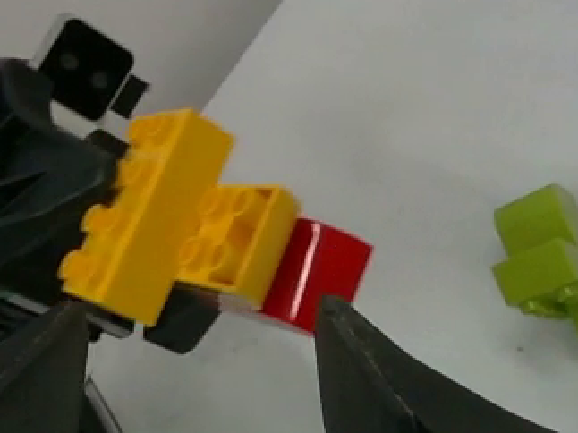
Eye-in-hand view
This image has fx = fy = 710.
<question>To nest the green brick located at (553,278) onto the yellow brick located at (124,265), which horizontal direction must the green brick located at (553,278) move as the camera sees it: left or right?</question>
<answer>left</answer>
<question>If the yellow brick located at (124,265) were pushed straight away from the green brick located at (553,278), which way would it move from the camera's view, left or right?</question>
<answer>left</answer>
